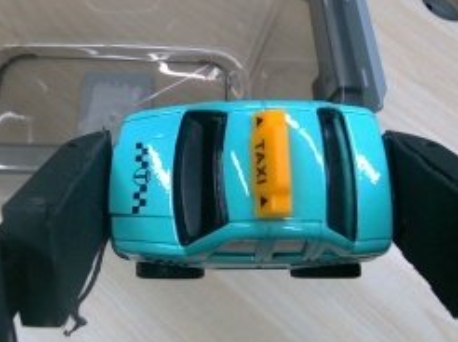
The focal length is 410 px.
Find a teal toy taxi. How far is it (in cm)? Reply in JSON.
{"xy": [252, 181], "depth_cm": 7.9}
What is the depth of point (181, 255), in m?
0.080
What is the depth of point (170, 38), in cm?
32.5
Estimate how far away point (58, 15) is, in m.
0.324
